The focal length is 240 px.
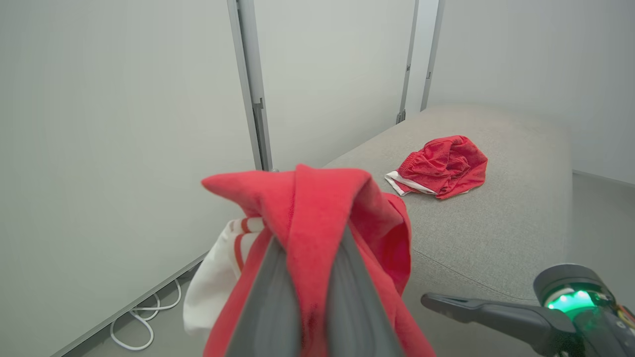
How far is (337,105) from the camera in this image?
1048mm

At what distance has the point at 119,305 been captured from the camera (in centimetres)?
60.1

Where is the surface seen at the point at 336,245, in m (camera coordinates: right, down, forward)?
(0.005, 0.022, 0.072)

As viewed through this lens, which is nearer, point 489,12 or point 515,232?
point 515,232

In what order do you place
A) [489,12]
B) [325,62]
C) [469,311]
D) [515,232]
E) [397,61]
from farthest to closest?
1. [397,61]
2. [489,12]
3. [325,62]
4. [515,232]
5. [469,311]

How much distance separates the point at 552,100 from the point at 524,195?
2.805 ft

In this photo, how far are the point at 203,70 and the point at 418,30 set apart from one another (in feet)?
3.96

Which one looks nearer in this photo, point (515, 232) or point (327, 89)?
point (515, 232)

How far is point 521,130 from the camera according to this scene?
80.5 cm

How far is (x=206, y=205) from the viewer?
2.349 feet

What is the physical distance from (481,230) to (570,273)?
29.0 centimetres

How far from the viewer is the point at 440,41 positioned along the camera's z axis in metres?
1.25

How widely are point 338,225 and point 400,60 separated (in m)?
1.47

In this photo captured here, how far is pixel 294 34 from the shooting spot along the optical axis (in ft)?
2.49

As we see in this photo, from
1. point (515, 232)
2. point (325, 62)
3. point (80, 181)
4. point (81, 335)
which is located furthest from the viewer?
point (325, 62)

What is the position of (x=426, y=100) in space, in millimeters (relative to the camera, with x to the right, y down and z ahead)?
(638, -421, 1422)

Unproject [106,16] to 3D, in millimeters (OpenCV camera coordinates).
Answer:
(-398, -292, 429)

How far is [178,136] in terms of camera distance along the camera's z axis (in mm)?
596

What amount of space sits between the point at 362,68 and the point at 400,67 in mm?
396

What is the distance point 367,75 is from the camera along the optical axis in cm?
114.0

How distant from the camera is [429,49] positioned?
1299mm

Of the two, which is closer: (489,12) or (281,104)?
(281,104)

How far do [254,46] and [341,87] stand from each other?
1.462 ft
